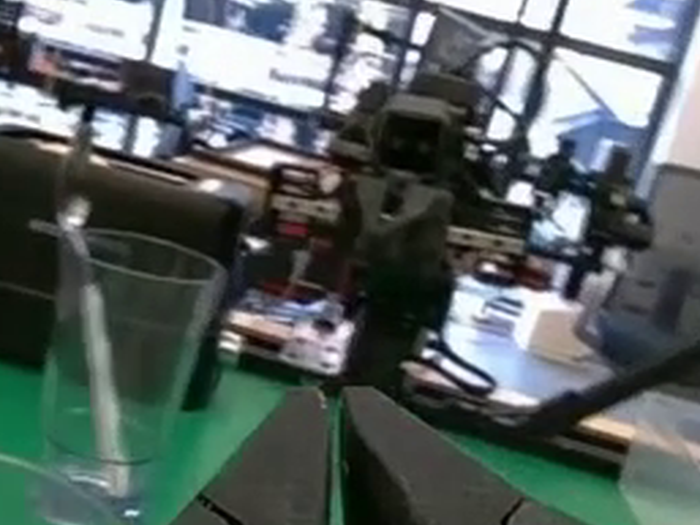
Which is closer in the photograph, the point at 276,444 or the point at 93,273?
the point at 276,444

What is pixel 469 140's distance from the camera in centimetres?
62.7

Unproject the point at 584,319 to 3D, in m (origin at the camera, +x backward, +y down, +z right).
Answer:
(-3.602, 0.228, 0.909)

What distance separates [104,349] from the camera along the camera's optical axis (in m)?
0.432

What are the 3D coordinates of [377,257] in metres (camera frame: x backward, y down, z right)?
(-0.585, -0.003, 0.016)

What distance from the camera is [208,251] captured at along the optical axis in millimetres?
631

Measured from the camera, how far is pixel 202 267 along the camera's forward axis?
19.04 inches

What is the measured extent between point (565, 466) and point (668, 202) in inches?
121.38

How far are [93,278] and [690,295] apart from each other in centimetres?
351.0

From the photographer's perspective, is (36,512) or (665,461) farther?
(665,461)

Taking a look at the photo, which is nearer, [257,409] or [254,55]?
[257,409]

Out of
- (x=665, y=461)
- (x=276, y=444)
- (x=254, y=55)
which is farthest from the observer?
(x=254, y=55)

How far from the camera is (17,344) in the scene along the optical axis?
24.81 inches

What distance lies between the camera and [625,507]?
2.354 feet

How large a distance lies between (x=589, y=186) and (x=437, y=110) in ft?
5.696

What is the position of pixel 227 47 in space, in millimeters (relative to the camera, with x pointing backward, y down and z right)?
(-4387, -1073, -622)

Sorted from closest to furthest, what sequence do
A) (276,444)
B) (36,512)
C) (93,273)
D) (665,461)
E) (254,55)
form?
(276,444)
(36,512)
(93,273)
(665,461)
(254,55)

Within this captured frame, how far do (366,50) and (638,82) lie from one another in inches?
49.29

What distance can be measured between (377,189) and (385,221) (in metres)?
0.029

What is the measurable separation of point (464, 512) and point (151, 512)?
45.9 cm

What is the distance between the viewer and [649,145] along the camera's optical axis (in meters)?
4.067

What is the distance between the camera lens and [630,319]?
3.505 metres

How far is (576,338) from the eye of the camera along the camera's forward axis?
144.08 inches
